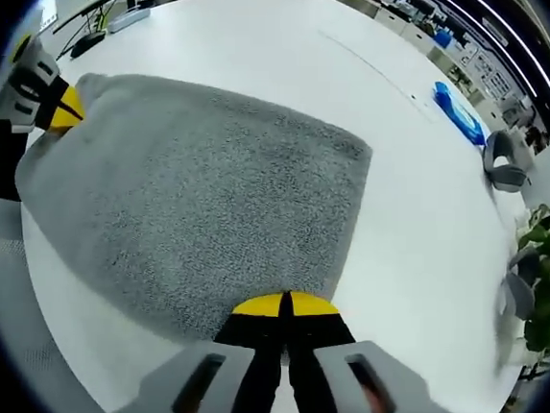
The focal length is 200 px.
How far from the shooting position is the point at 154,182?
0.384ft

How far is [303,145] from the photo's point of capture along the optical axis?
14.6cm

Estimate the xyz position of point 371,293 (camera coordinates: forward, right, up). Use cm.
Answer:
(13.5, 7.5, -6.8)

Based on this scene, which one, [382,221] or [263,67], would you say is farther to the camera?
[263,67]

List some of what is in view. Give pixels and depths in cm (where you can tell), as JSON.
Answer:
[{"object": "green plant", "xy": [549, 297]}, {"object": "towel", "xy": [202, 209], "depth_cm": 11.9}]

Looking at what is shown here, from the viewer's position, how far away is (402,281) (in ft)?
0.47

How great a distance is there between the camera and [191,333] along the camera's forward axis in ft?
0.32

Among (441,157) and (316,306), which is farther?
(441,157)

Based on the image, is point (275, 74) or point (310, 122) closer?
point (310, 122)

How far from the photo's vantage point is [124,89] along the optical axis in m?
0.14

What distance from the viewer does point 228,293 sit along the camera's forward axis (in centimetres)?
10.7

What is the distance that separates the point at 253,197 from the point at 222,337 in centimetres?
8.5

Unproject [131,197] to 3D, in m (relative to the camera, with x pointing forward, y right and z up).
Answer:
(0.110, -0.095, 0.006)

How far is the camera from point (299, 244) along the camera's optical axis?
12.5 cm

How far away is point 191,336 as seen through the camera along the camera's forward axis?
0.314 ft

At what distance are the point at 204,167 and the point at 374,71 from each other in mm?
332

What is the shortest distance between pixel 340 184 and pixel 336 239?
0.04 m

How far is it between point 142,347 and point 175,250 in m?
0.07
